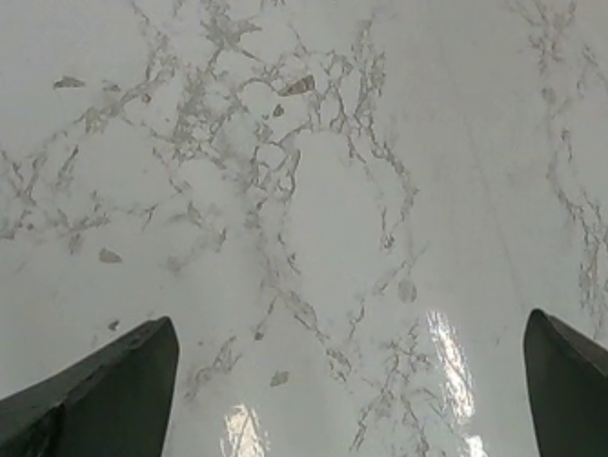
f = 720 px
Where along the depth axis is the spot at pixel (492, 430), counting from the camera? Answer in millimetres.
I'd say 407mm.

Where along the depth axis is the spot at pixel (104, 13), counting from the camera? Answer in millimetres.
I'd say 385mm.

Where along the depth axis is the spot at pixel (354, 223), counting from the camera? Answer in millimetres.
I'd say 409mm.

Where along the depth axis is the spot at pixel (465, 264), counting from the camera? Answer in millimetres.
I'd say 431mm.

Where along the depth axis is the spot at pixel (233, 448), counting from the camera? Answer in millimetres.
I'd say 350mm.

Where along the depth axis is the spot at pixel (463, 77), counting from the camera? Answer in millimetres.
I'd say 471mm.

